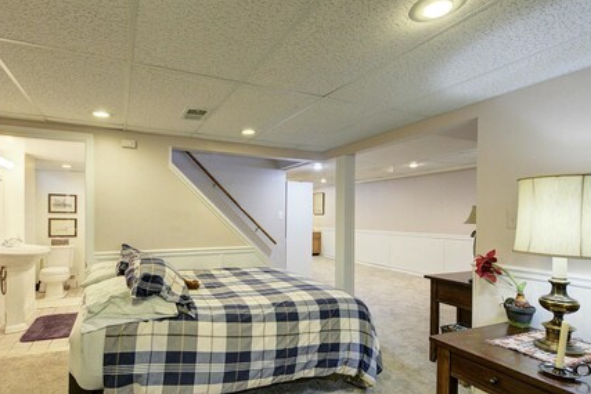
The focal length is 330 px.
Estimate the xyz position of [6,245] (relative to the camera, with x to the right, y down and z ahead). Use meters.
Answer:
(-3.23, 0.54, 3.20)

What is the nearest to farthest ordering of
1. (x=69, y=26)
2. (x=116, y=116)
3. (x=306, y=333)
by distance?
1. (x=69, y=26)
2. (x=306, y=333)
3. (x=116, y=116)

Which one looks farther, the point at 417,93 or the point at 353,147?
the point at 353,147

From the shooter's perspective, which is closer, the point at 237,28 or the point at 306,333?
the point at 237,28

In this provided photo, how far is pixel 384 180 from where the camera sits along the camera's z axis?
8.35 metres

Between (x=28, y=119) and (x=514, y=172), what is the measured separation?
3.89 meters

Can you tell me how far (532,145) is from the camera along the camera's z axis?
2.39 metres

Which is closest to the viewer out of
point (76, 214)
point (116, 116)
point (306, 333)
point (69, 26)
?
point (69, 26)

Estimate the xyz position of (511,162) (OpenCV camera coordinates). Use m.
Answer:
(1.41, -0.21, 2.48)

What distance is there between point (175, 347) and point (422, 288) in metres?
5.26

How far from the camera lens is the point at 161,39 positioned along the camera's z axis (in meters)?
1.62

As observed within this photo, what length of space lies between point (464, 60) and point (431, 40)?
1.13 feet

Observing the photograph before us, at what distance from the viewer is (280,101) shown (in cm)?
261

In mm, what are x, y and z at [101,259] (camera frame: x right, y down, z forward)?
(-1960, 629, 3012)

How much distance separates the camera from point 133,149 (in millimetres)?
3263

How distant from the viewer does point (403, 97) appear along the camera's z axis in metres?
2.62

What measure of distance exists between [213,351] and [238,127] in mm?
2132

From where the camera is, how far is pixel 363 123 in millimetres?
3293

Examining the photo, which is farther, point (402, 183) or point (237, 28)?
point (402, 183)

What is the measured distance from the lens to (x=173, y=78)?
2071 millimetres

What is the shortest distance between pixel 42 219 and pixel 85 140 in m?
2.99

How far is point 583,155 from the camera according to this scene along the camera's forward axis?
2.17m

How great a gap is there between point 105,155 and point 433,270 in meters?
6.45
